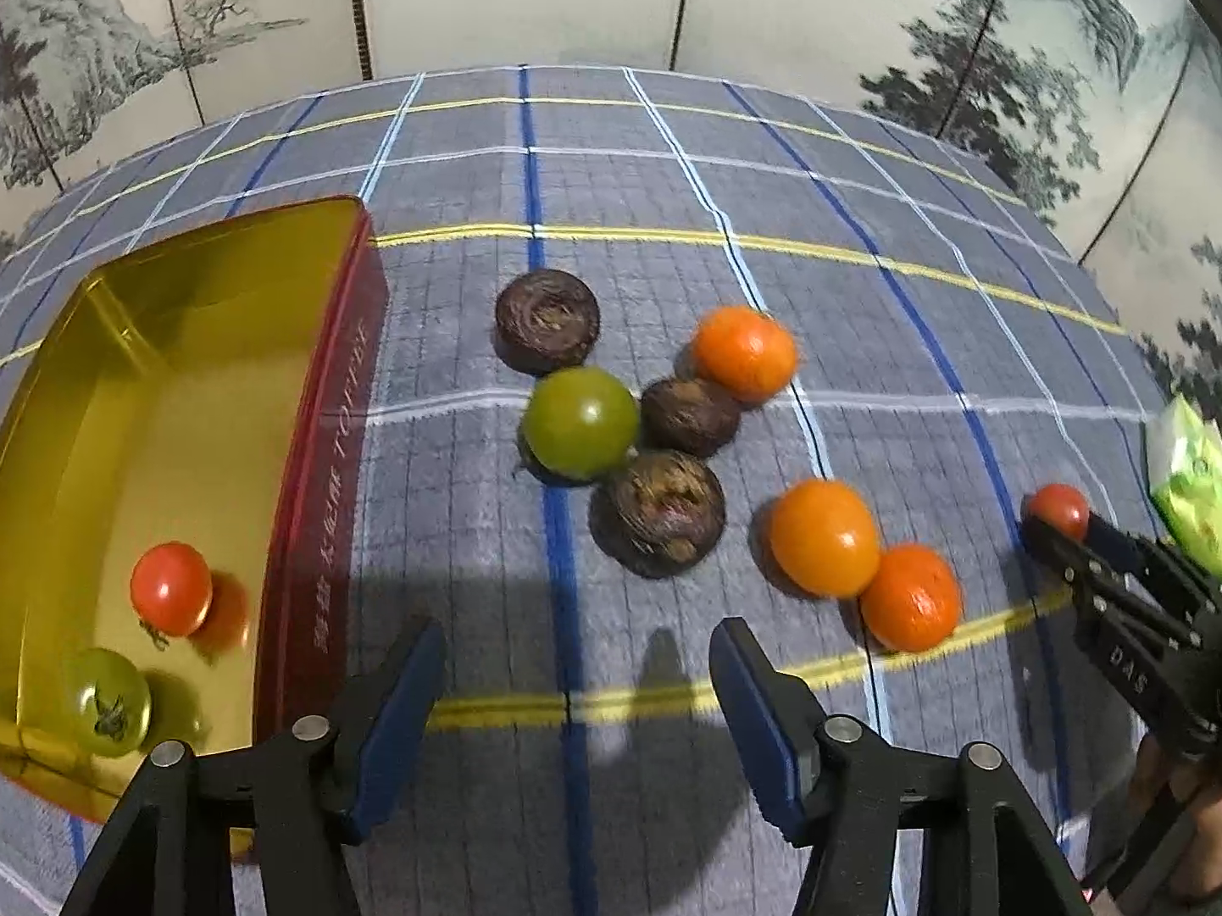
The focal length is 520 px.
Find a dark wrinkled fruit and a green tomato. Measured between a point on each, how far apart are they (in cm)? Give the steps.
Dark wrinkled fruit: pixel (547, 313), depth ~ 18.4 cm
Green tomato: pixel (580, 424), depth ~ 15.3 cm
Offset in the image plane ~ 4.7 cm
Depth offset = 18.4 - 15.3 = 3.1 cm
Straight-line distance = sqrt(offset in the image plane**2 + depth offset**2) = sqrt(4.7**2 + 3.1**2) = 5.6 cm
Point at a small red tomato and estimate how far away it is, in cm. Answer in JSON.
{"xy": [170, 581], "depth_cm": 12.4}
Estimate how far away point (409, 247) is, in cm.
23.5
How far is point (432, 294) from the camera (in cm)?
21.9
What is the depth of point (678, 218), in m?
0.26
